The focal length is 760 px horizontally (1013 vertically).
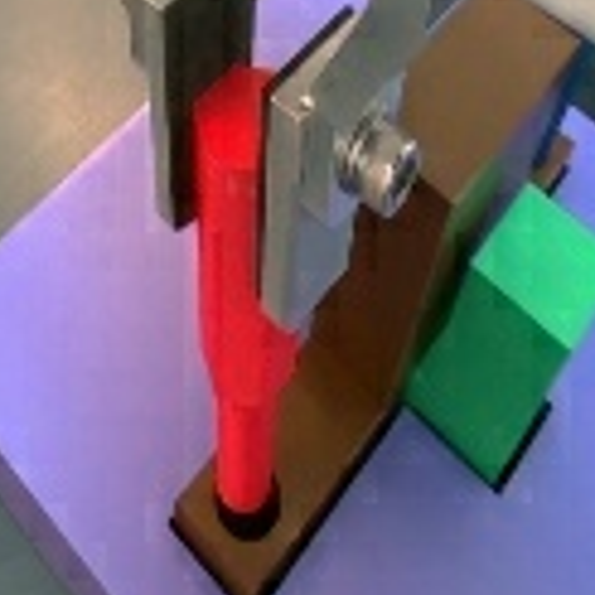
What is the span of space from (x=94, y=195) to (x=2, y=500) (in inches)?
3.51

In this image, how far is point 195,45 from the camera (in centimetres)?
13.7

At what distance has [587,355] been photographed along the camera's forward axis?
0.26 meters

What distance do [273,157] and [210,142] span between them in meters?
0.02

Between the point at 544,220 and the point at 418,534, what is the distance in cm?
7.5

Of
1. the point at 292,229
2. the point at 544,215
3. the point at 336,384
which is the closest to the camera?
the point at 292,229

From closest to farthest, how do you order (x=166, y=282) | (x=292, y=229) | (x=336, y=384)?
(x=292, y=229) < (x=336, y=384) < (x=166, y=282)

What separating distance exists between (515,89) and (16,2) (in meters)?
0.28

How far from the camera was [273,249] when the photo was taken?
136 mm

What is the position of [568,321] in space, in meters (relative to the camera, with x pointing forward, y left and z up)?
(0.198, -0.067, -0.005)

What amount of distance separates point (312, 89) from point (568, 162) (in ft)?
0.66

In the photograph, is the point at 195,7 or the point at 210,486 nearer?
the point at 195,7

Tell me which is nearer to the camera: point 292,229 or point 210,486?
point 292,229

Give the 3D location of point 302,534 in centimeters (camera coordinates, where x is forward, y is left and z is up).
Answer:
(21.3, -0.1, -5.1)

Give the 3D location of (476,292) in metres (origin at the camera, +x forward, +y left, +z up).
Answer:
(0.205, -0.046, 0.001)

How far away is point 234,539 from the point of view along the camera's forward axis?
0.679ft

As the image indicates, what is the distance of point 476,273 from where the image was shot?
7.96 inches

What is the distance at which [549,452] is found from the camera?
24.4cm

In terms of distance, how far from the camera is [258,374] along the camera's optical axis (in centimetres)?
17.1

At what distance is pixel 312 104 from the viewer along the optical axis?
0.12m

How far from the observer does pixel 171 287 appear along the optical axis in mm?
253
